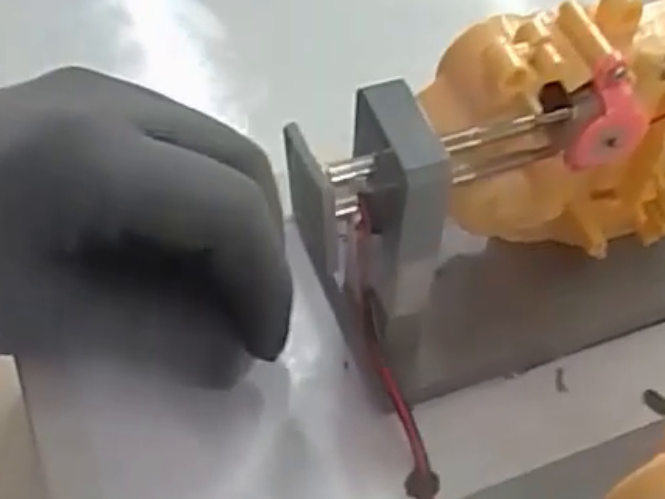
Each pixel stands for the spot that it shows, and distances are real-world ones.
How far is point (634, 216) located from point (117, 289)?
135 mm

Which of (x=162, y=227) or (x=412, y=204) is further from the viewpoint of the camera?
(x=162, y=227)

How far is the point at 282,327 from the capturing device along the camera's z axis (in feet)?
0.72

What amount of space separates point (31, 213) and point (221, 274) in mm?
44

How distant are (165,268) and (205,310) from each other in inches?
0.54

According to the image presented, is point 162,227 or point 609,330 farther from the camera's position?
point 609,330

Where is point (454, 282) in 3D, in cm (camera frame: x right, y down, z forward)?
(3.3, 0.9, 24.6)

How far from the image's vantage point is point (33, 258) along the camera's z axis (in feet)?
0.70

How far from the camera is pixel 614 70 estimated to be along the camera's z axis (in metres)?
0.19

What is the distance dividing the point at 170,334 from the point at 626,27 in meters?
0.13

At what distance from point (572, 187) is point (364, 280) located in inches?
2.57

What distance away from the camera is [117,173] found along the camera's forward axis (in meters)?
0.21

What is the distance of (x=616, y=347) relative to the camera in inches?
9.76

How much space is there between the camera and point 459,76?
0.663 ft

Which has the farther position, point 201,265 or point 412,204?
point 201,265

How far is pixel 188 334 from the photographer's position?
221 millimetres

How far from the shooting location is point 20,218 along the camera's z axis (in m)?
0.21

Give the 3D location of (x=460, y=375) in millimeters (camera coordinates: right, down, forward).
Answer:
(33, 33, 233)

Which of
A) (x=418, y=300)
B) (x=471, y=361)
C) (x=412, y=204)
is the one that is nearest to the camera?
(x=412, y=204)

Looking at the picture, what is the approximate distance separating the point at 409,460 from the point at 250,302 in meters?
0.06

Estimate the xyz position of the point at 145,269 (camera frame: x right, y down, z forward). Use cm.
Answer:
(-4.4, 0.5, 21.6)

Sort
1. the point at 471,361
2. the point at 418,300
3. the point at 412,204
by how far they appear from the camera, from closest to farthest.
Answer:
the point at 412,204, the point at 418,300, the point at 471,361

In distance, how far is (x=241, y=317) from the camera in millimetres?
219
